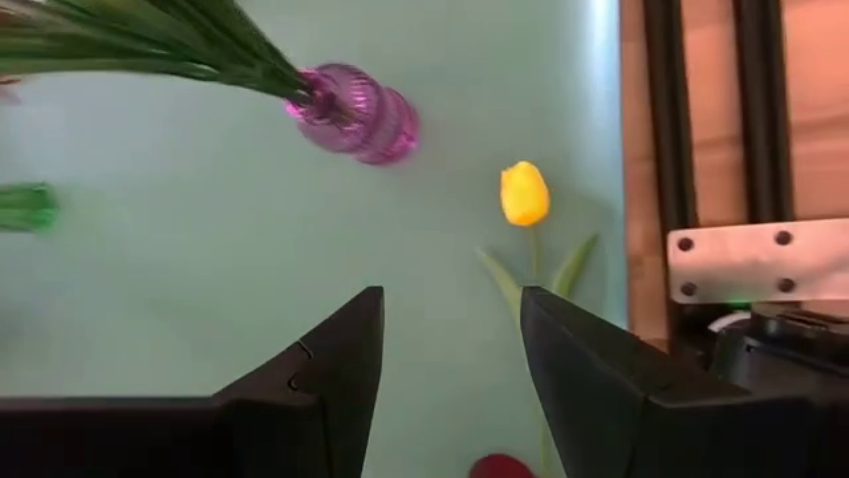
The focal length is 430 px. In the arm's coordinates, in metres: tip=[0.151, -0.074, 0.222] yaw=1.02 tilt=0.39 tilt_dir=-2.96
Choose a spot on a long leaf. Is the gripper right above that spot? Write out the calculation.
Long leaf: pixel (571, 267)
Spot straight below the gripper: (516, 240)
Gap right in the picture ≈ 0.041 m
Gap up in the picture ≈ -0.019 m
Picture right, in the arm's axes = (cos(yaw), sin(yaw)) = (cos(1.02), sin(1.02)) = (0.523, 0.852)
Picture up, in the arm's axes = (-sin(yaw), cos(yaw)) = (-0.852, 0.523)
Move = gap right * picture right + gap up * picture up = 0.041 * (0.523, 0.852) + (-0.019) * (-0.852, 0.523) = (0.038, 0.025) m
Target = tip + move = (0.151, -0.074) + (0.038, 0.025) = (0.189, -0.049) m
Distance to move = sqrt(0.038^2 + 0.025^2) = 0.045 m
Lined up (within 0.02 m)? 0.045 >= 0.02, so no
